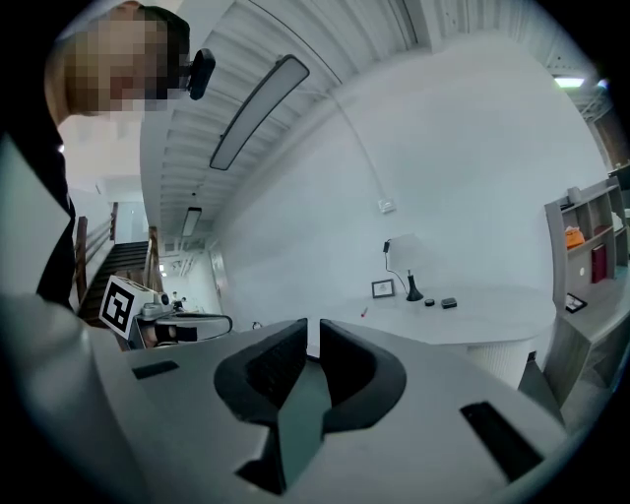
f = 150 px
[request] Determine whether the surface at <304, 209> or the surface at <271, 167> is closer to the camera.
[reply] surface at <304, 209>
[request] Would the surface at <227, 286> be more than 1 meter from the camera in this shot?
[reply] yes
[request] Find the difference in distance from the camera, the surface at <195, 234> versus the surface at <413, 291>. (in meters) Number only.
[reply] 2.36
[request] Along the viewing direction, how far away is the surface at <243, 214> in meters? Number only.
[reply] 2.12
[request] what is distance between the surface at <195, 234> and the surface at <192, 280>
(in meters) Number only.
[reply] 2.09
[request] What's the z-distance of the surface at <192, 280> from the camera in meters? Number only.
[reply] 4.13
